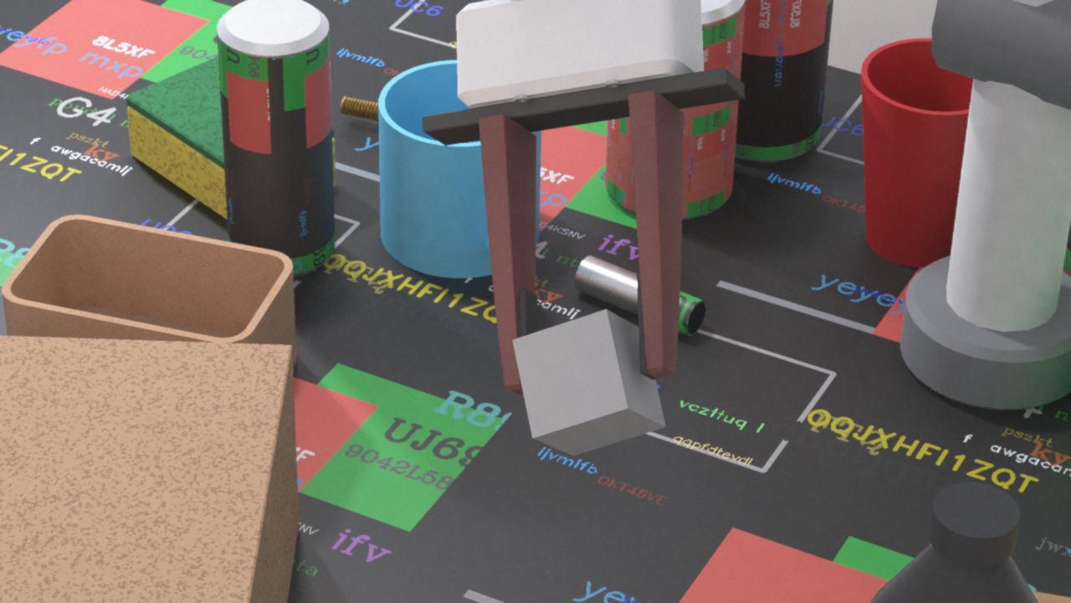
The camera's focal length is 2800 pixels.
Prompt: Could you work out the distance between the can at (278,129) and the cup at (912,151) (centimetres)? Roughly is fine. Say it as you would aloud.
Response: Thirty-one centimetres.

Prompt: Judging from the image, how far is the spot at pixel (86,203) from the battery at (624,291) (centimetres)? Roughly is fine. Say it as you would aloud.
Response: Twenty-nine centimetres.

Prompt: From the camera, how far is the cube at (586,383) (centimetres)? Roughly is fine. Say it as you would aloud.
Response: Ninety-three centimetres.

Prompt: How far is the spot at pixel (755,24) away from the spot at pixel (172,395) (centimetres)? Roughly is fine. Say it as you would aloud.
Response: Forty-two centimetres.

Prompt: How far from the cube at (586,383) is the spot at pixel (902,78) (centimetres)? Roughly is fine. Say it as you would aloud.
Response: Fifty-two centimetres.

